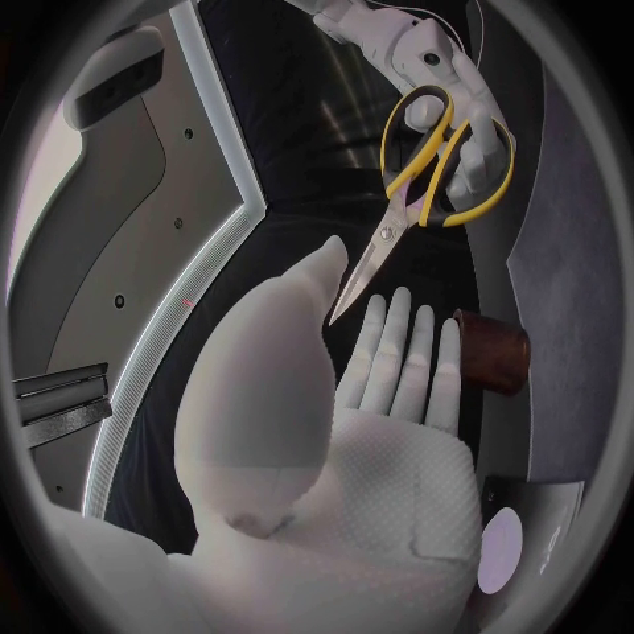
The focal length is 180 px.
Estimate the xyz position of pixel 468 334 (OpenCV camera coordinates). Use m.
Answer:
(0.181, 0.017, 0.172)

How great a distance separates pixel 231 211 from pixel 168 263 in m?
0.622

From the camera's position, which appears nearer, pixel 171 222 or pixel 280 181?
pixel 171 222

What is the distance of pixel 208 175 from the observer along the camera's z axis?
1040 millimetres

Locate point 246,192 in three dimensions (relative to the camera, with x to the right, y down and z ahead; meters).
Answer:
(-0.635, -0.877, 1.355)

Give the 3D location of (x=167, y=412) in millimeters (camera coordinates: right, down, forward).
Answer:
(-965, 489, 834)

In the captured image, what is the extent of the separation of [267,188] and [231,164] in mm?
385

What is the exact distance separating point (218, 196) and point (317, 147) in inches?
32.22

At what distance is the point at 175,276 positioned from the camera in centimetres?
105.3

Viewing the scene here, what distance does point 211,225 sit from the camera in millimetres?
1204

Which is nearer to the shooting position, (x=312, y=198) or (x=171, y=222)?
(x=171, y=222)

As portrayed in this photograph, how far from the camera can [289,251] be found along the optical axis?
1.187 meters

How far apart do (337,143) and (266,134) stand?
0.555 m

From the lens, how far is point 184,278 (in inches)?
43.65

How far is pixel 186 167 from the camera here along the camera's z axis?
34.95 inches

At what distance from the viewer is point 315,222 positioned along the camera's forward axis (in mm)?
1279

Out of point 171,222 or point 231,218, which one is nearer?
point 171,222

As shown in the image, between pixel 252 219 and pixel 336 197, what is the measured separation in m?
0.785

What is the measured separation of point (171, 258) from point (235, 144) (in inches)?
34.21

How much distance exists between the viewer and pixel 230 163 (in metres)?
1.139

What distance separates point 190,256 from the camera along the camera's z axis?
1.128 meters
